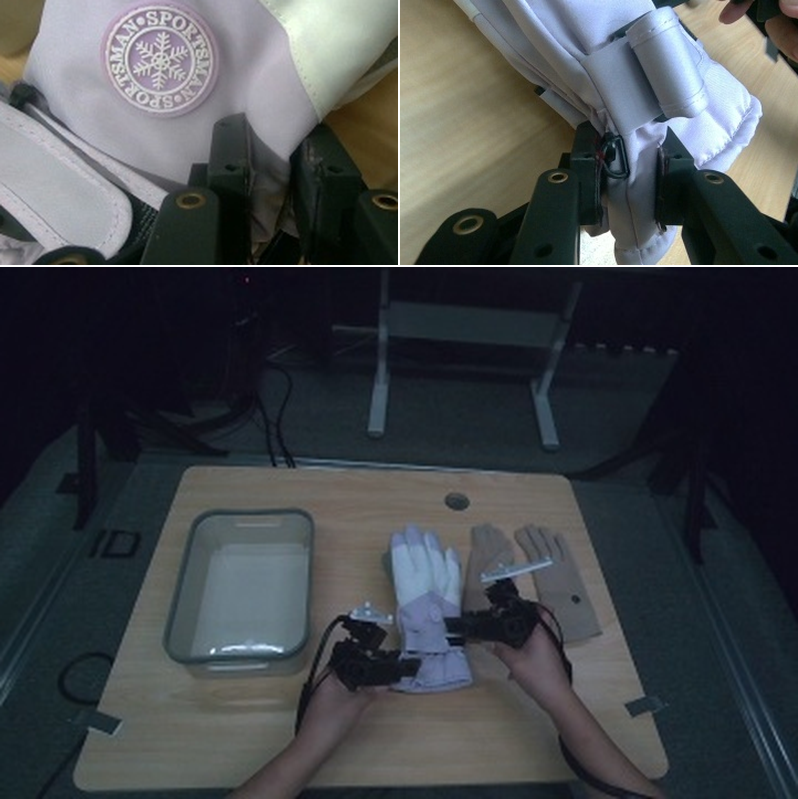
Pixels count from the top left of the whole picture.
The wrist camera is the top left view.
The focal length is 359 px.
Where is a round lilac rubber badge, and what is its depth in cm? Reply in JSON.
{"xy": [160, 58], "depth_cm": 9.3}
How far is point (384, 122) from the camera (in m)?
0.152
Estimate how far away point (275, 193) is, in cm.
9.8
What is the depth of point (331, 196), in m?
0.076
